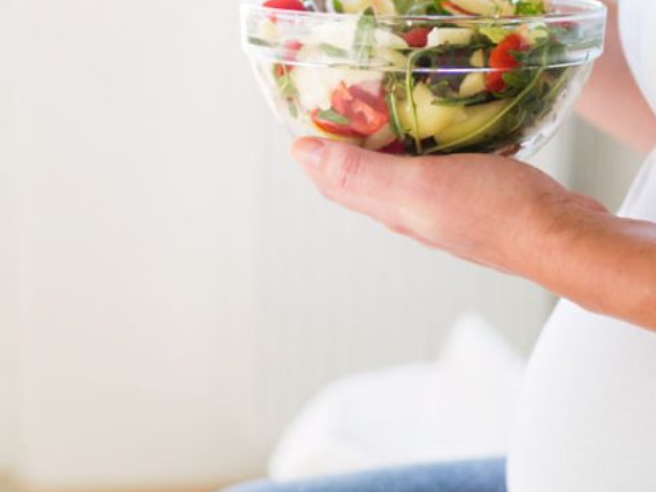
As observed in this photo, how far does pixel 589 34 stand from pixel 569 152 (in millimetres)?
1275

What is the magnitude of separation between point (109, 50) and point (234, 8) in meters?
0.21

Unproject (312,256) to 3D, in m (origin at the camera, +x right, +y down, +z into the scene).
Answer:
(-0.03, 0.02, 1.93)

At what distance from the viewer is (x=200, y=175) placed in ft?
6.48

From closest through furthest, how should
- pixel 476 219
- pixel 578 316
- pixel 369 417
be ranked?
pixel 476 219 < pixel 578 316 < pixel 369 417

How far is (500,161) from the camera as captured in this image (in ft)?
2.08

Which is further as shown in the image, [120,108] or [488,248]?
[120,108]

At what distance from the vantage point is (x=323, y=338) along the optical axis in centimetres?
198

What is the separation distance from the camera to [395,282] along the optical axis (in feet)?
6.46

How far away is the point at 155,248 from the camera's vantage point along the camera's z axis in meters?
2.00

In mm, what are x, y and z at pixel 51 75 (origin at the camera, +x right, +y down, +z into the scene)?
(-436, -268, 1897)

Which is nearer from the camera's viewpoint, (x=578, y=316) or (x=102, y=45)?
(x=578, y=316)

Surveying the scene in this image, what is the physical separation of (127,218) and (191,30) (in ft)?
1.07

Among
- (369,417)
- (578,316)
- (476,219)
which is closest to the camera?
(476,219)

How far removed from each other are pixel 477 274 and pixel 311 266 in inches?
10.5

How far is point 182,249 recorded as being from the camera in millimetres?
2007

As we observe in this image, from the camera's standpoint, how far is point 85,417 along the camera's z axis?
81.5 inches

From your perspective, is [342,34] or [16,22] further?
[16,22]

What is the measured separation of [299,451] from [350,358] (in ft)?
1.06

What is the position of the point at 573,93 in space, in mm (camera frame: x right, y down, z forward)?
(143, -90, 729)

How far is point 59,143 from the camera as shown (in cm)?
193

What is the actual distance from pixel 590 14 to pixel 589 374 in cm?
22

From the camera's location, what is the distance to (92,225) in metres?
1.98
